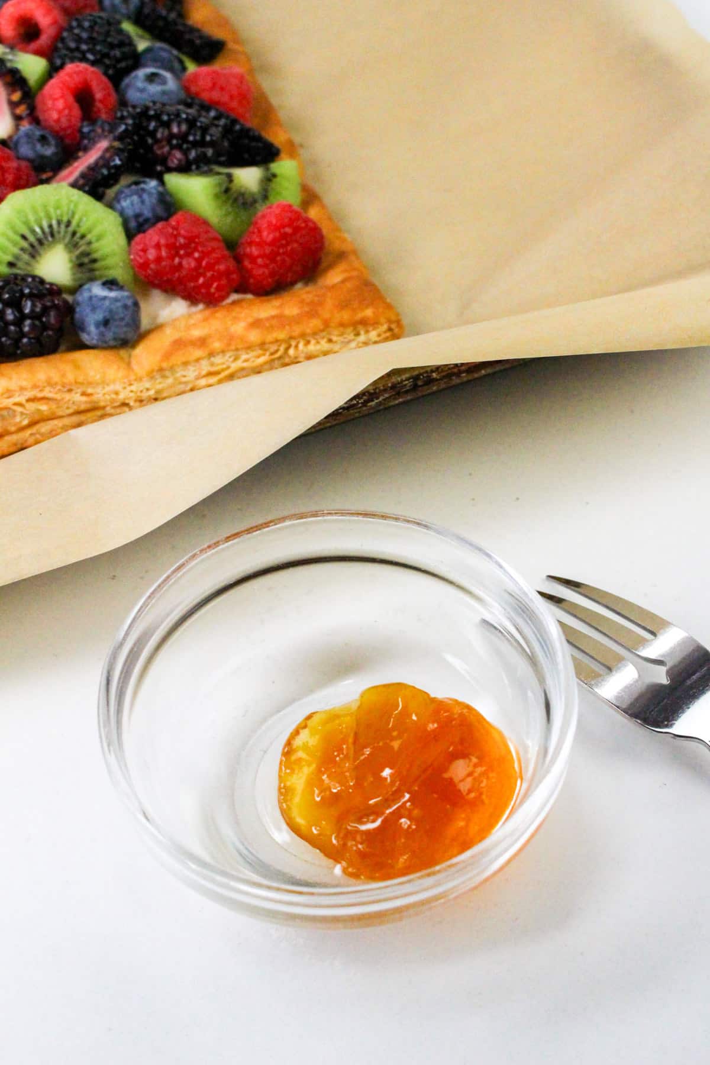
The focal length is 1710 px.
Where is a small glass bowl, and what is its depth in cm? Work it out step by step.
Position in the image: (303, 661)
Edge pixels: (109, 770), (552, 620)
Size in the image = sqrt((552 - 109)^2 + (770 - 620)^2) = 468 px
Physical size ≈ 8.4 cm
Depth = focal length * physical size / size in the image = 1710 * 8.4 / 468 = 30.7 cm
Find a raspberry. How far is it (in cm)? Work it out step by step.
Position in the image: (185, 260)
Edge pixels: (136, 236), (238, 284)
Size in the image = sqrt((238 - 136)^2 + (284 - 236)^2) = 113 px
Physical size ≈ 2.7 cm
Depth = focal length * physical size / size in the image = 1710 * 2.7 / 113 = 40.9 cm
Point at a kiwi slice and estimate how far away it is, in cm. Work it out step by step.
Position in the image: (234, 194)
Edge pixels: (176, 202), (300, 184)
Size in the image = sqrt((300 - 176)^2 + (202 - 184)^2) = 125 px
Physical size ≈ 3.1 cm
Depth = focal length * physical size / size in the image = 1710 * 3.1 / 125 = 42.4 cm
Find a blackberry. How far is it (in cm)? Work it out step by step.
Position in the image: (191, 138)
Edge pixels: (119, 119), (277, 147)
Size in the image = sqrt((277 - 119)^2 + (147 - 119)^2) = 160 px
Physical size ≈ 4.1 cm
Depth = focal length * physical size / size in the image = 1710 * 4.1 / 160 = 43.8 cm
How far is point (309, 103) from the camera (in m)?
0.49
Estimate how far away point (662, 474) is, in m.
0.37
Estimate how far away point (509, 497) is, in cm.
36.3
